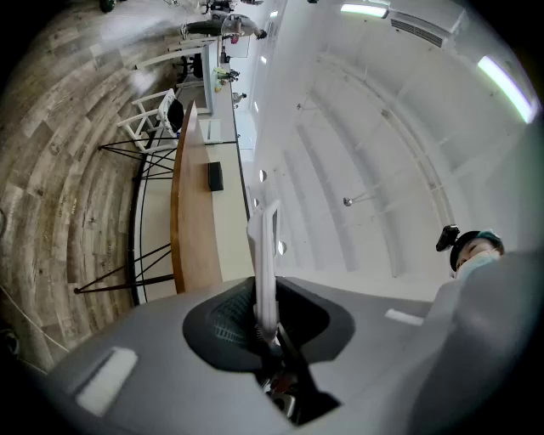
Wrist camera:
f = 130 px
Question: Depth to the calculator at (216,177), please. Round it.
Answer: Approximately 90 centimeters.

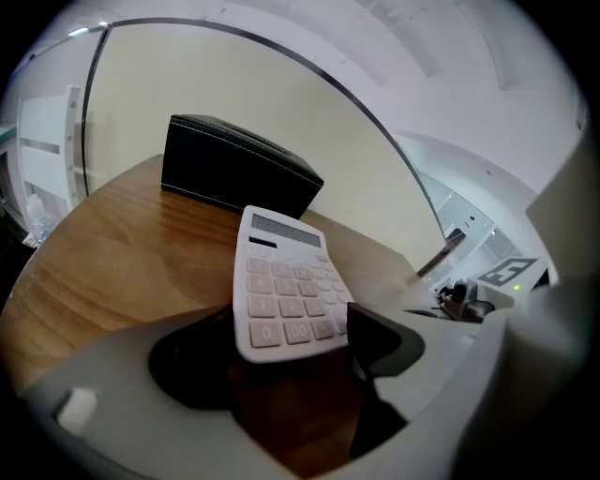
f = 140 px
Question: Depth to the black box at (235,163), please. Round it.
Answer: Approximately 14 centimeters.

